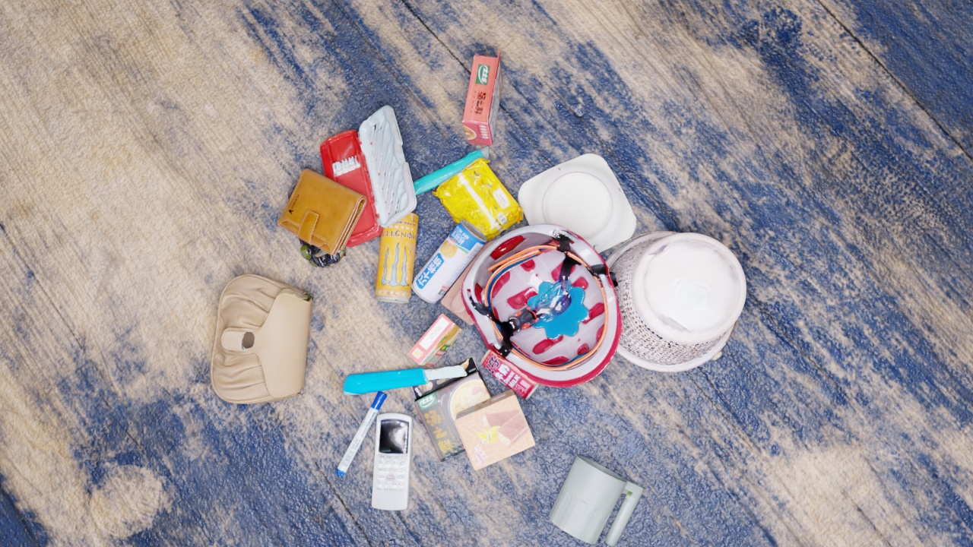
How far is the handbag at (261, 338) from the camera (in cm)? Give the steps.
Endpoints: (257, 274), (257, 403)
Real span ≈ 20.3 cm
Span in pixels = 403 − 274 = 129 px
Focal length ≈ 700 px
Depth = focal length × real span / span in pixels = 700 × 20.3 / 129 = 110.2 cm
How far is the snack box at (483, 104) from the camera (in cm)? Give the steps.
Endpoints: (489, 55), (475, 144)
Real span ≈ 14.5 cm
Span in pixels = √((489 − 475)² + (144 − 55)²) = 90 px
Depth = focal length × real span / span in pixels = 700 × 14.5 / 90 = 112.8 cm
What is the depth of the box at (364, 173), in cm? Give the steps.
Endpoints: (346, 131), (379, 236)
Real span ≈ 17.7 cm
Span in pixels = √((379 − 346)² + (236 − 131)²) = 110 px
Depth = focal length × real span / span in pixels = 700 × 17.7 / 110 = 112.6 cm
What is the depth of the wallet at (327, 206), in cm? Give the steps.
Endpoints: (289, 197), (353, 228)
Real span ≈ 11.3 cm
Span in pixels = √((353 − 289)² + (228 − 197)²) = 71 px
Depth = focal length × real span / span in pixels = 700 × 11.3 / 71 = 111.4 cm
